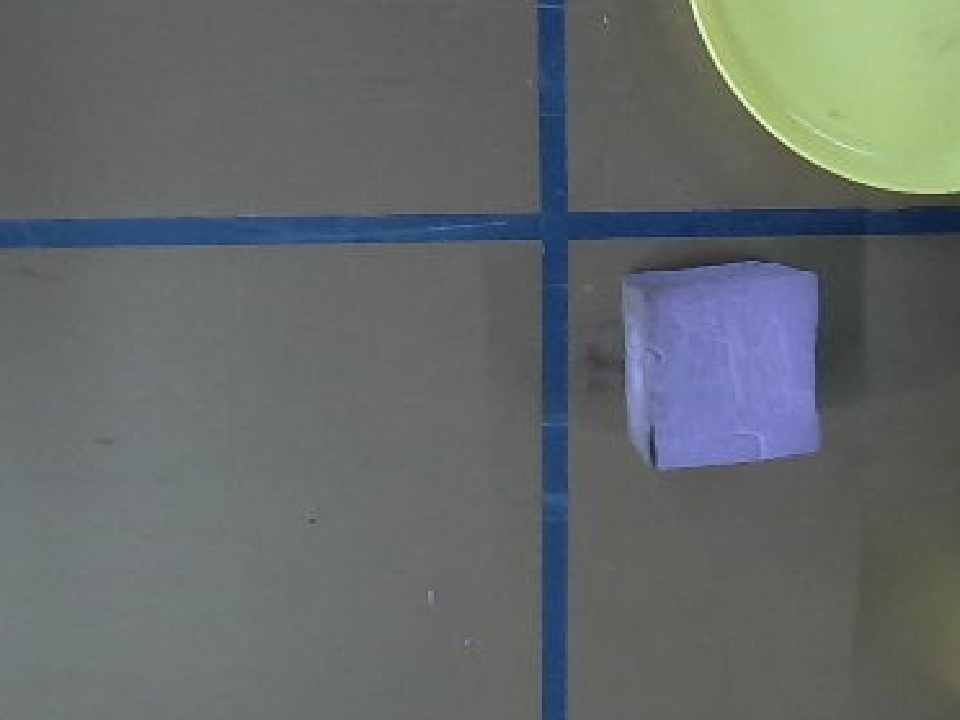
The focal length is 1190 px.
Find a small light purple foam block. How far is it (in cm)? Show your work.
Position in the image: (718, 336)
Edge pixels: (719, 268), (725, 464)
Apparent span = sqrt((725 - 719)^2 + (464 - 268)^2) = 196 px
Actual span ≈ 6.6 cm
Depth = focal length * actual span / apparent span = 1190 * 6.6 / 196 = 40.1 cm
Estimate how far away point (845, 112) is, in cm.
43.7
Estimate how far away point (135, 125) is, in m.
0.420
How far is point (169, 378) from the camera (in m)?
0.439
